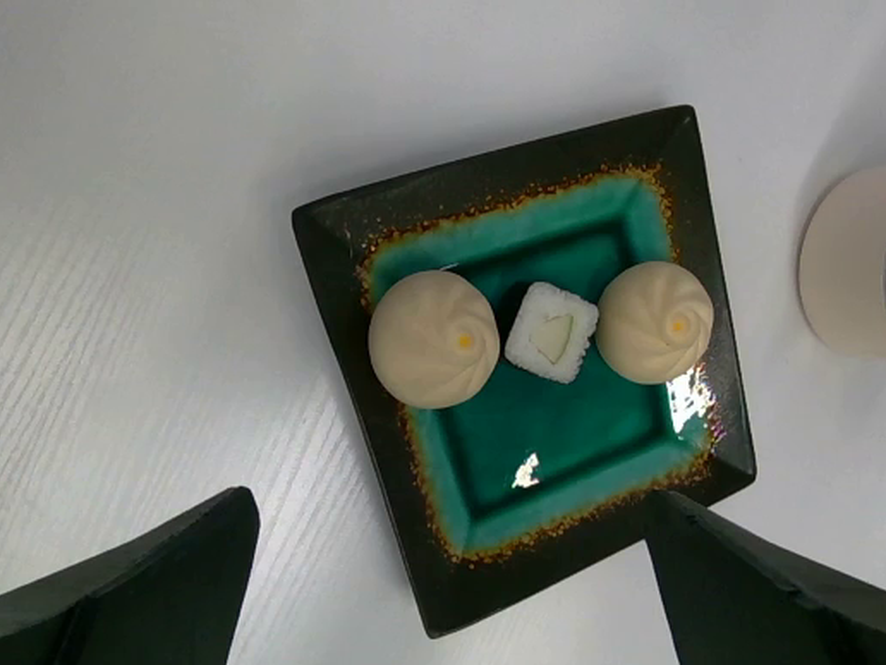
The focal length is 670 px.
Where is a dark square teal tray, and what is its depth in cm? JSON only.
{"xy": [572, 207], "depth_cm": 31.8}
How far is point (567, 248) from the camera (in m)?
0.325
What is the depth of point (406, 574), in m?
0.335
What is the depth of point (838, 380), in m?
0.420
